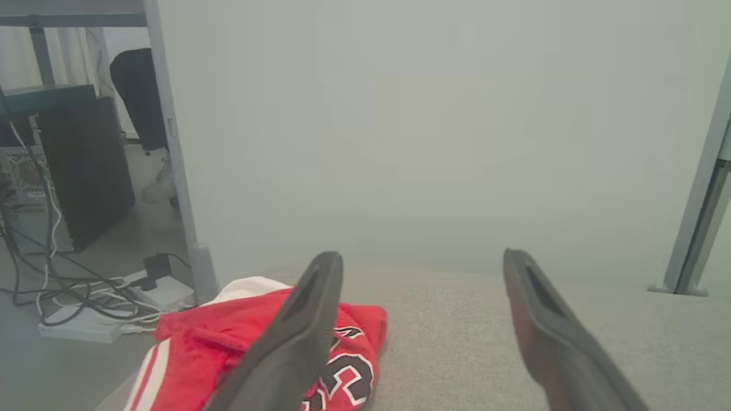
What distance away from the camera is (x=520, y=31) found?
0.640 meters

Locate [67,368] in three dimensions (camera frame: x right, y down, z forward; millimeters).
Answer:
(-659, 364, 958)

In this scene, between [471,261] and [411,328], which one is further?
[471,261]

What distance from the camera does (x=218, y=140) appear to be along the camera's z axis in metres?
0.842

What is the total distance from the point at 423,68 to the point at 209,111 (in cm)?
41.3

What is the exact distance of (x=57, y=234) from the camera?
148.2 cm

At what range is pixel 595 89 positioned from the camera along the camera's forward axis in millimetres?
633

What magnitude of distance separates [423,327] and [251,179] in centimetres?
56.3

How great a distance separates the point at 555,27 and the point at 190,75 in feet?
2.120

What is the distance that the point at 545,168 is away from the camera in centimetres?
69.5

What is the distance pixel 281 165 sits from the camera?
82.6 centimetres

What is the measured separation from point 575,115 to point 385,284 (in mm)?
445

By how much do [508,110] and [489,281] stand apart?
1.084 ft

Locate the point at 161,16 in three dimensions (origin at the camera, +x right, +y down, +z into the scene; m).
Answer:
(-0.354, -0.332, 0.784)

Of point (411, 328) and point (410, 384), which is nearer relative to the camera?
point (410, 384)

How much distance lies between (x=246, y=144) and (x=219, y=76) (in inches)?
5.05

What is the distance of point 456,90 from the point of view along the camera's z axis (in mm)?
696

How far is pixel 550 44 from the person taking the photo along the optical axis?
2.076ft

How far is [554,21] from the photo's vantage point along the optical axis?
2.038 feet

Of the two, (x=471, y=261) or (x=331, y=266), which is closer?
(x=331, y=266)

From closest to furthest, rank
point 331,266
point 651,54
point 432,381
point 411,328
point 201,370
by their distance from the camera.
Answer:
point 331,266, point 201,370, point 432,381, point 411,328, point 651,54

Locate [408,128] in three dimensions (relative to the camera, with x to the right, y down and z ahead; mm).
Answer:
(78, -138, 738)

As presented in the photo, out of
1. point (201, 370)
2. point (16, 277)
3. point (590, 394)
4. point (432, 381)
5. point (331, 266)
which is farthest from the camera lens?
point (16, 277)
